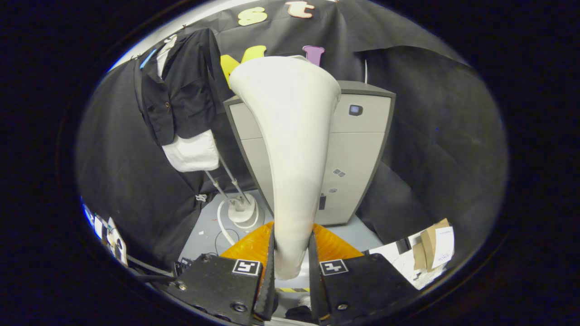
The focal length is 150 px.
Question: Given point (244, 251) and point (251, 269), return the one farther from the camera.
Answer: point (244, 251)

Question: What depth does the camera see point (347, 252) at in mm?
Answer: 79

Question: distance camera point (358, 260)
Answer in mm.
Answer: 60

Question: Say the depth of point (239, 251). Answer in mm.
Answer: 80

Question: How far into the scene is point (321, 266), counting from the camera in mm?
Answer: 61

